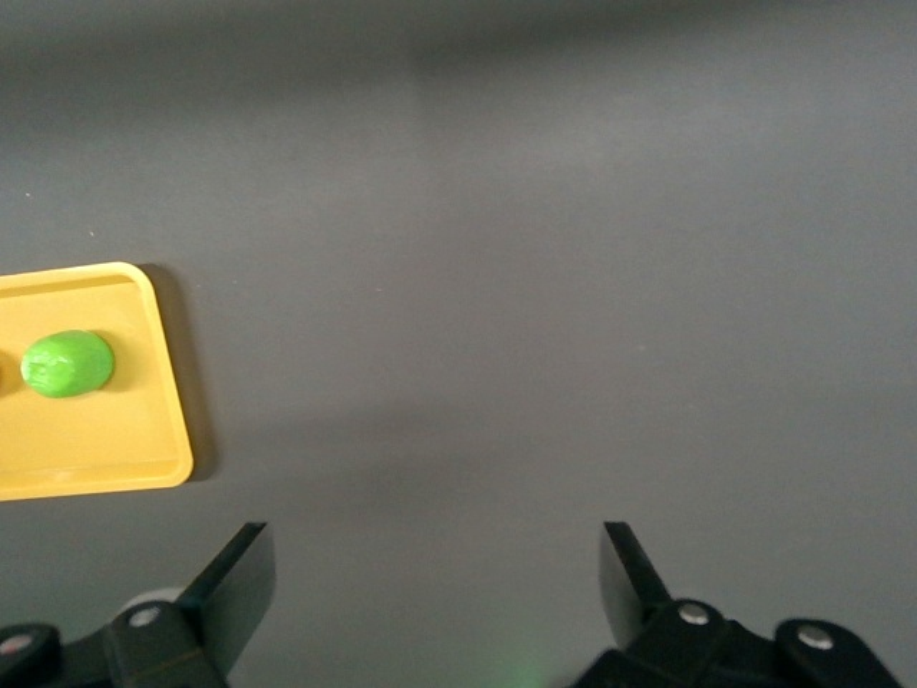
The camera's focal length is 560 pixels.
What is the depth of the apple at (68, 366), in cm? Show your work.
Real size ≈ 6.9 cm
Endpoints: (58, 332), (76, 394)
Size in the image = √((76 - 58)² + (394 - 332)²) = 65 px
Depth = focal length · real size / size in the image = 560 · 6.9 / 65 = 59.4 cm
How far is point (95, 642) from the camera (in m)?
0.105
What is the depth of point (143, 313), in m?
0.629
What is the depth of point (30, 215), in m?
0.618
